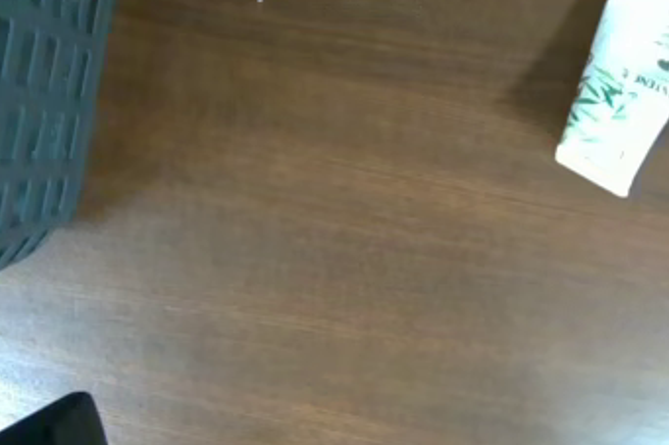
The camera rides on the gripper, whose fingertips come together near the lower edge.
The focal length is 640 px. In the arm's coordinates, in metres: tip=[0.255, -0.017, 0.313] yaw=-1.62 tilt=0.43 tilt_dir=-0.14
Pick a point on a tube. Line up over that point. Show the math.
Tube: at (660, 14)
Spot straight below the gripper: (401, 238)
Gap right in the image ≈ 0.156 m
Gap up in the image ≈ 0.142 m
Image right, in the arm's axes = (cos(yaw), sin(yaw)) = (cos(-1.62), sin(-1.62)) = (-0.049, -0.999)
Image up, in the arm's axes = (-sin(yaw), cos(yaw)) = (0.999, -0.049)
Move = gap right × image right + gap up × image up = 0.156 × (-0.049, -0.999) + 0.142 × (0.999, -0.049) = (0.134, -0.163) m
Goal = tip + move = (0.255, -0.017) + (0.134, -0.163) = (0.389, -0.180) m
Distance to move = √(0.134² + (-0.163)²) = 0.211 m
Lined up to begin with (within 0.02 m)? 0.211 ≥ 0.02, so no
